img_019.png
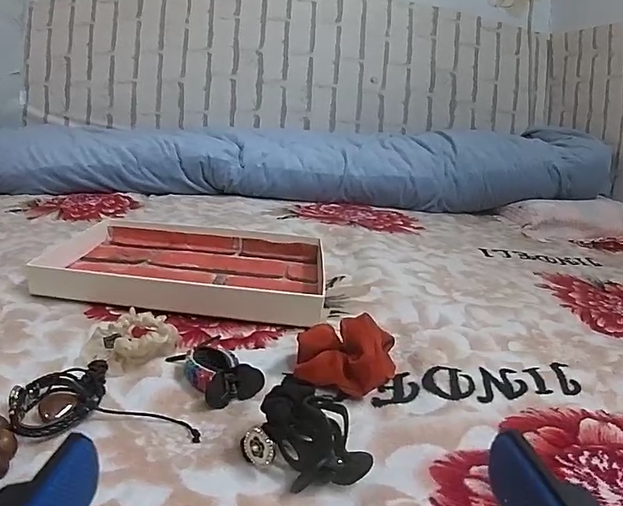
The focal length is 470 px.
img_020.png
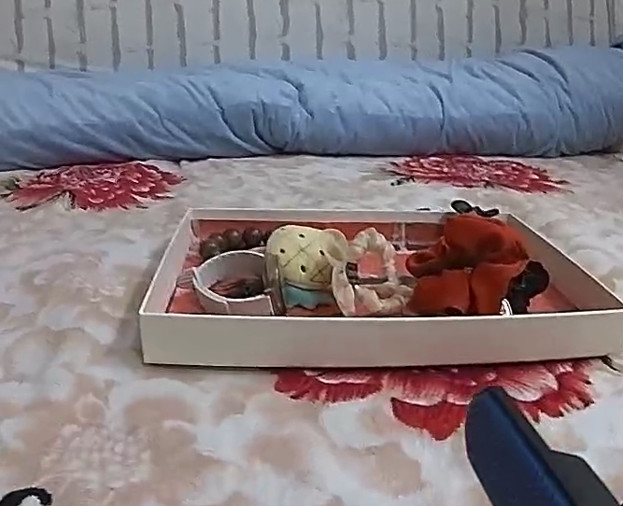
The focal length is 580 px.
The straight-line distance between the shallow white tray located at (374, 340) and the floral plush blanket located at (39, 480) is 204 mm.
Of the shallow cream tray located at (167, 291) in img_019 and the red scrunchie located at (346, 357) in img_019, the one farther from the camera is the shallow cream tray.
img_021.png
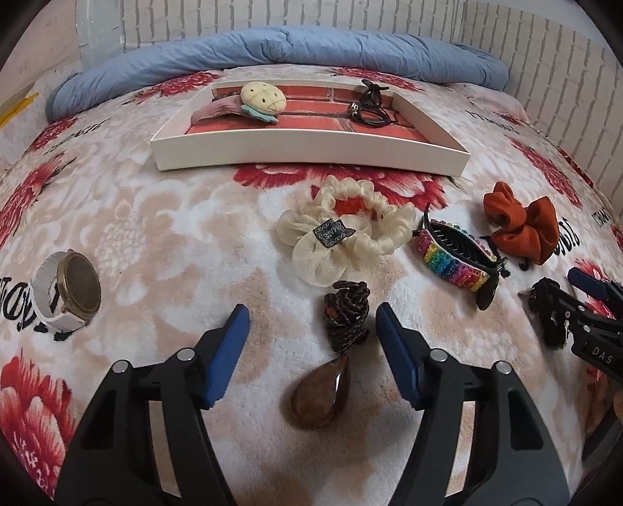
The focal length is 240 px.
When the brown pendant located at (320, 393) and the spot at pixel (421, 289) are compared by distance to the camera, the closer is the brown pendant located at (320, 393).
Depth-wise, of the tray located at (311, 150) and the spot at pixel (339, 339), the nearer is the spot at pixel (339, 339).
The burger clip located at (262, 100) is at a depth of 246 mm.
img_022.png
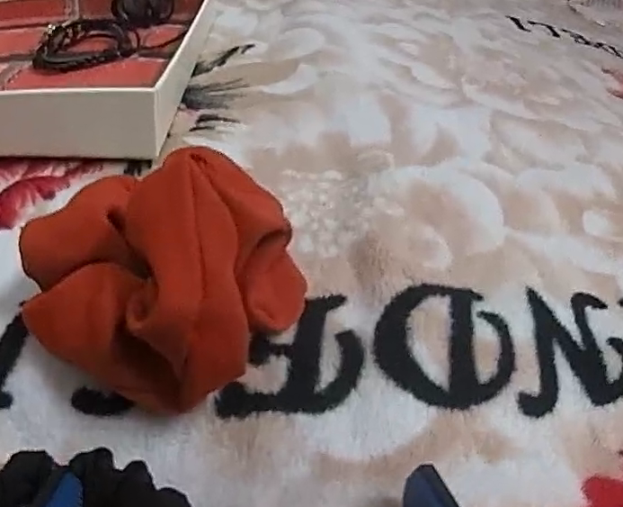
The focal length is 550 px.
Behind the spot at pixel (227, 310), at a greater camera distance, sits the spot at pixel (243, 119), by 152 mm.
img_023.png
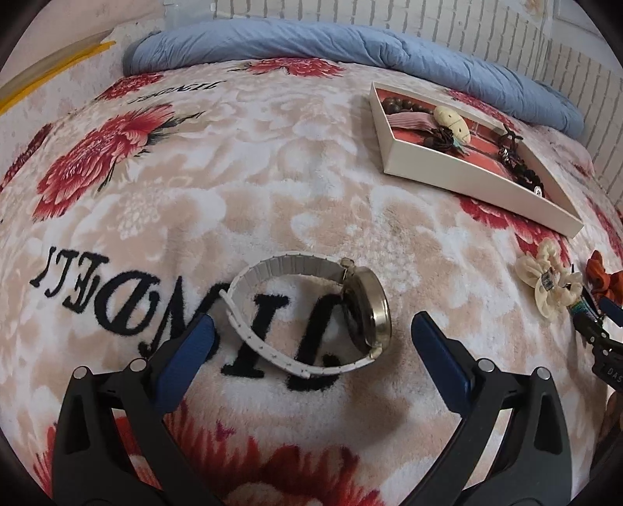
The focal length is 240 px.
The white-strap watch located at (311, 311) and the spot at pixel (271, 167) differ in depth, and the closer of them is the white-strap watch located at (311, 311).
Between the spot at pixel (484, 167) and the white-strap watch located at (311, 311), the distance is 293 mm.
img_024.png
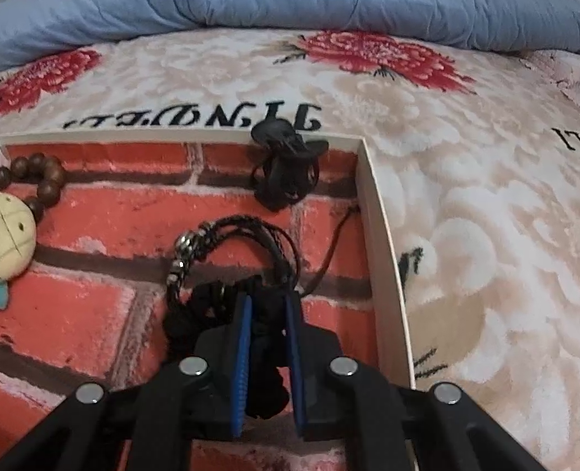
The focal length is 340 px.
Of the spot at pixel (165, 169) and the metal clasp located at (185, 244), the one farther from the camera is the spot at pixel (165, 169).
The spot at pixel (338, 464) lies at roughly 117 mm from the camera.
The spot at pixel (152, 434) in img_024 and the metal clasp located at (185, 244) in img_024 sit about 124 mm from each other.
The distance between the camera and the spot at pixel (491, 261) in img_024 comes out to 185 mm.
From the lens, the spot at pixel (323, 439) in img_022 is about 138 mm away.
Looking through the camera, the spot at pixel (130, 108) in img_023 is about 318 mm away.
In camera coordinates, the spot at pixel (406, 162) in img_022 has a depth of 253 mm.
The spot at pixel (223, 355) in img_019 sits 359 mm from the camera.
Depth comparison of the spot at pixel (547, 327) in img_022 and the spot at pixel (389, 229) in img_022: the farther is the spot at pixel (389, 229) in img_022.
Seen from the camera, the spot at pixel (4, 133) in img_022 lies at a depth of 220 mm.
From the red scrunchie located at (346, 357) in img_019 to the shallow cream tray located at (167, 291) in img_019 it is 204 mm.
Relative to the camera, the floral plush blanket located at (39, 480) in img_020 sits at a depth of 239 mm.
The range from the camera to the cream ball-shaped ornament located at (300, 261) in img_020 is 435 mm.
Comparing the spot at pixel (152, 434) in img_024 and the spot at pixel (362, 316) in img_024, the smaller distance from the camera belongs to the spot at pixel (152, 434) in img_024.
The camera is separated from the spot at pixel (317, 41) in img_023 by 527 mm.
